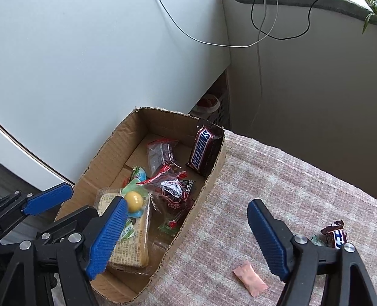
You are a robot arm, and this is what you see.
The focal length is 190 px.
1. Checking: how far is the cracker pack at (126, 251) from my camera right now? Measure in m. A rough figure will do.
0.20 m from the camera.
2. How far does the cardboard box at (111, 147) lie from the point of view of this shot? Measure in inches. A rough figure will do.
Maybe 11 in.
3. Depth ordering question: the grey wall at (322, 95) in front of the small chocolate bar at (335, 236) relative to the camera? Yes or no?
No
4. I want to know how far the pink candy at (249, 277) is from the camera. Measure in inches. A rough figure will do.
The pink candy at (249, 277) sits about 7 in away.
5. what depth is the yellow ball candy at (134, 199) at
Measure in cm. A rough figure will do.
About 22 cm.
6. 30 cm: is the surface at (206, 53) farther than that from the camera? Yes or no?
Yes
